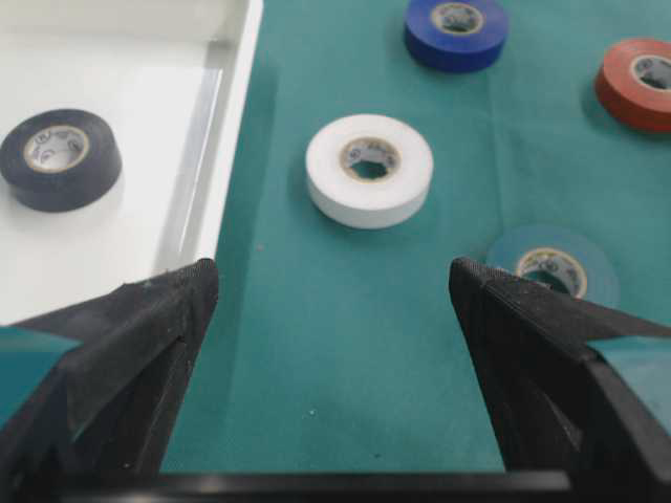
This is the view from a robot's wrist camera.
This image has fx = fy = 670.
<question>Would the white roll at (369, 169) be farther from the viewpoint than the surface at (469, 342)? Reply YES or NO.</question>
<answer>YES</answer>
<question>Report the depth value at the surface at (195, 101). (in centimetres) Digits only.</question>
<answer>45.1</answer>
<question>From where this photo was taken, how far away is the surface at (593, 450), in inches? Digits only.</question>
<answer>3.6</answer>
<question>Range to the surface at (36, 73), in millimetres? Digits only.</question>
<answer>462</answer>
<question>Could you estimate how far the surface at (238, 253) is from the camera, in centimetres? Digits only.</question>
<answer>38.2</answer>
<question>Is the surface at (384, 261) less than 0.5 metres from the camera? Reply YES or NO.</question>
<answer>YES</answer>
